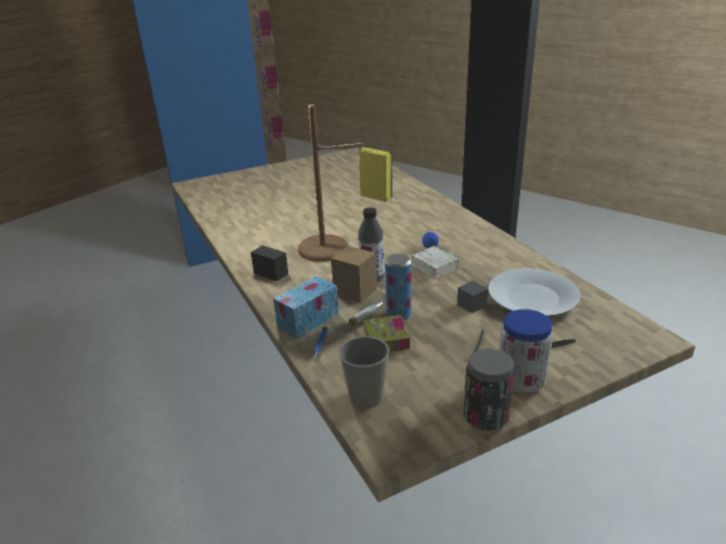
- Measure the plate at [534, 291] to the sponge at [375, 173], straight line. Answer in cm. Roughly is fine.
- 44 cm.
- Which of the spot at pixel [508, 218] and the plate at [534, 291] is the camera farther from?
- The spot at pixel [508, 218].
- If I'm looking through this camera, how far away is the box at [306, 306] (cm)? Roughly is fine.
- 119 cm.
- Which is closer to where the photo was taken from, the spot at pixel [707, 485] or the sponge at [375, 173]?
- The sponge at [375, 173].
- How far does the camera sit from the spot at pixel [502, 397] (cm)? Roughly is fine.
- 92 cm.
